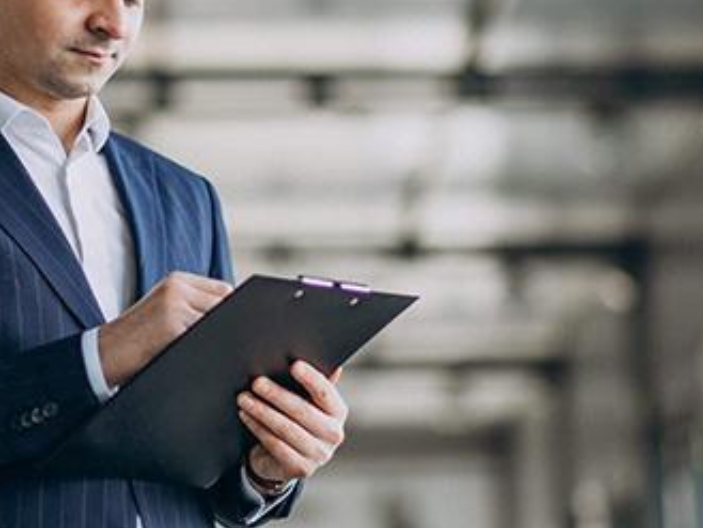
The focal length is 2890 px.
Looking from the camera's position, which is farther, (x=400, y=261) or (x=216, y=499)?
(x=400, y=261)

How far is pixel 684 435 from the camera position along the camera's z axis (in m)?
19.9

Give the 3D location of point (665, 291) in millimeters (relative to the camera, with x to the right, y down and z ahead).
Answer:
(2135, 189, 19743)

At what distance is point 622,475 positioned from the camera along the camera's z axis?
21955 millimetres

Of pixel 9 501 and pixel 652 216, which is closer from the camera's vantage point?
pixel 9 501

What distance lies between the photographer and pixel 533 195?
19634 millimetres

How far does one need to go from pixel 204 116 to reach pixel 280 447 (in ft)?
44.2

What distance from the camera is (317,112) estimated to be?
15933mm

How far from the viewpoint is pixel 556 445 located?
2509 centimetres

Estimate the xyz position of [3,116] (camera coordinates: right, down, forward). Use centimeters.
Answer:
(-34, -14, 281)

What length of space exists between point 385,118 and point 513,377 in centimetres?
807

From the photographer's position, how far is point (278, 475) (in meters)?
2.73

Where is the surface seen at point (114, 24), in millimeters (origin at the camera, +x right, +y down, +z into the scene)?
(-223, -226, 2720)

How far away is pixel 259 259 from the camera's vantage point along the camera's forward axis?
20631mm

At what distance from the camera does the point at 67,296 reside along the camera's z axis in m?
2.71

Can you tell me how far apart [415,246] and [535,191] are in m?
1.18

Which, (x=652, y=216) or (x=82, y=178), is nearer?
(x=82, y=178)

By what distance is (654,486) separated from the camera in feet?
67.4

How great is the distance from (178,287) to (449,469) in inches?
1022

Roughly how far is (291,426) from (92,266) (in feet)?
0.92

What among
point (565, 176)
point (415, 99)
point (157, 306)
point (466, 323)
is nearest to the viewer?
point (157, 306)

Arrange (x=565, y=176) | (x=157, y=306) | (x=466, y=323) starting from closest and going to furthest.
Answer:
(x=157, y=306)
(x=565, y=176)
(x=466, y=323)

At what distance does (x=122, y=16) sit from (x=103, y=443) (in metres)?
0.41
